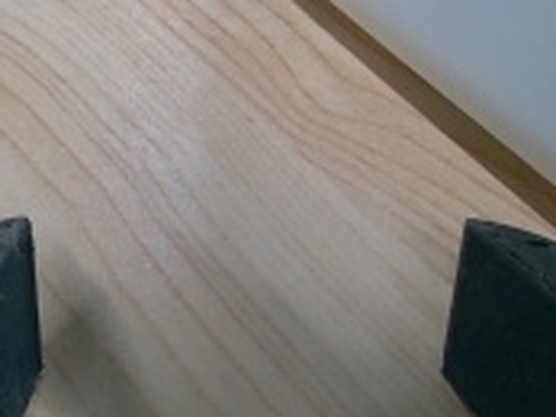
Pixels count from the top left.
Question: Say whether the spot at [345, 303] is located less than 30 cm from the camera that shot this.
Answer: Yes

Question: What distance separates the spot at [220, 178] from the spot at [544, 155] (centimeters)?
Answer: 5.1 cm

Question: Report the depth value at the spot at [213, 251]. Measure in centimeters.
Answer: 11.4 cm

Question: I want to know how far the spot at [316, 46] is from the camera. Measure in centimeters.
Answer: 14.0 cm

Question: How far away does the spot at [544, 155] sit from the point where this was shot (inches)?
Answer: 4.4 in

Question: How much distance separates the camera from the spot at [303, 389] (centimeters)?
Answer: 10.4 cm

